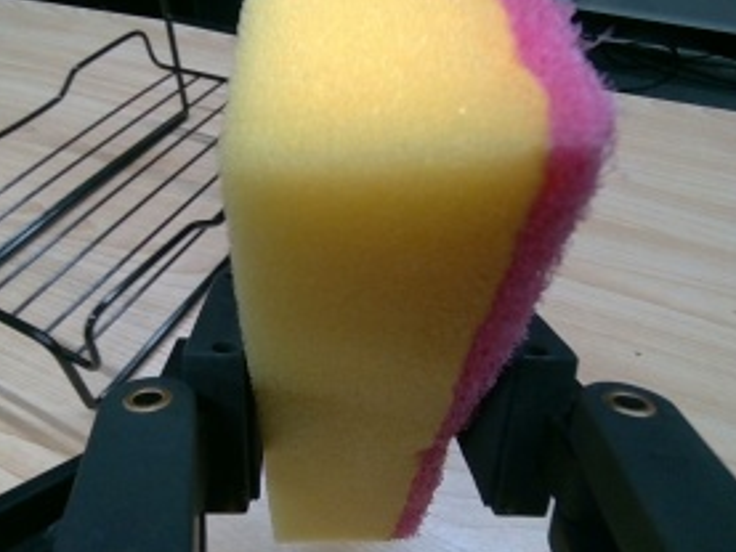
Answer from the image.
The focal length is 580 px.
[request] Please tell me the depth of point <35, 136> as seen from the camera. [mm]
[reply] Roughly 356 millimeters.
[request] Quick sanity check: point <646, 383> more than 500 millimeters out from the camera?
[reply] No
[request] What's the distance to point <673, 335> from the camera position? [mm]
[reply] Around 250 millimeters.
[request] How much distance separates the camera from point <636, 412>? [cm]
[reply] 7.3 centimeters, roughly.
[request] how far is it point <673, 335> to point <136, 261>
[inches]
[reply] Straight line: 9.6 inches.
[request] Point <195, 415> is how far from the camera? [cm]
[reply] Estimated at 6.7 centimeters.
